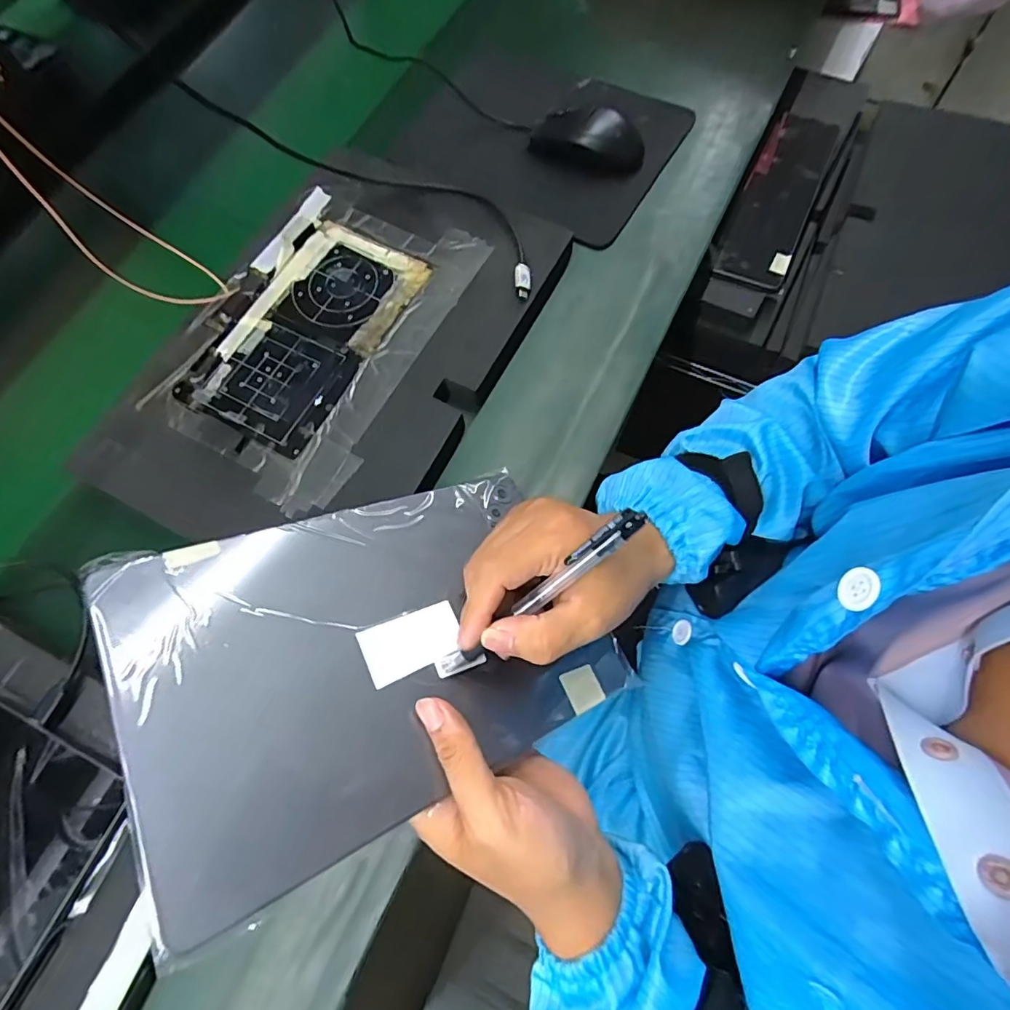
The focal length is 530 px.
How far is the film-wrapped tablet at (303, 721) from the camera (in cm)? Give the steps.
Opposite edges: (123, 781), (630, 668)
Real size: about 29.0 cm
Size in the image = sqrt((630 - 123)^2 + (781 - 668)^2) = 519 px
Depth = focal length * real size / size in the image = 530 * 29.0 / 519 = 29.6 cm
